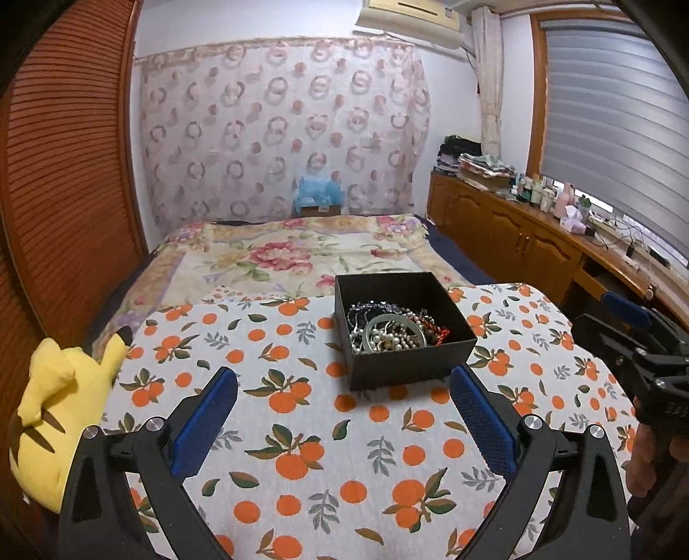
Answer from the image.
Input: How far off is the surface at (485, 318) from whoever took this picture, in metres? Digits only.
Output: 0.351
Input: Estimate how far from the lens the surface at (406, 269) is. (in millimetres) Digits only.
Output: 1038
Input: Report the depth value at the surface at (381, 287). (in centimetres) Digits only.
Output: 33.5
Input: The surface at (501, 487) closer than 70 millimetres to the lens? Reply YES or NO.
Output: NO
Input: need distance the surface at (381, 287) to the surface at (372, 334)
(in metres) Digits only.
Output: 0.073
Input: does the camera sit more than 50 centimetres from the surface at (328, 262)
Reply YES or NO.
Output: YES
